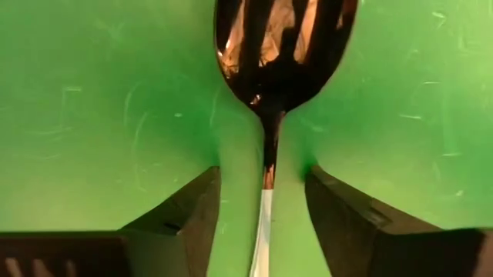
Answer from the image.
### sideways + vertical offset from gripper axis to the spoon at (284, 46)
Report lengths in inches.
0.1 in to the right and 2.2 in up

